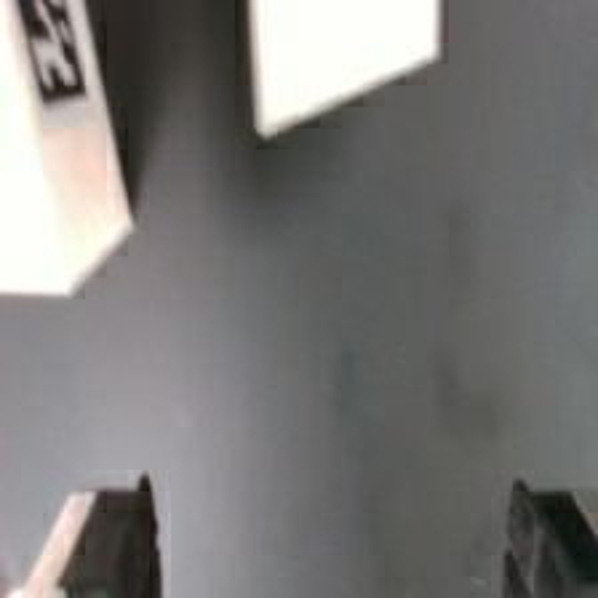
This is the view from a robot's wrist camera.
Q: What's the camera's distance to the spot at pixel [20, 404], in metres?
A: 0.137 metres
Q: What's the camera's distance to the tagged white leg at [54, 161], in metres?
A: 0.099 metres
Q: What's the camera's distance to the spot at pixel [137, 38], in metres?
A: 0.117 metres
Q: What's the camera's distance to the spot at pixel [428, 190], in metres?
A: 0.123 metres
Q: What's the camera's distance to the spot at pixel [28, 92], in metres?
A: 0.092 metres
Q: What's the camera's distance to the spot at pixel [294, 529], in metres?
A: 0.144 metres
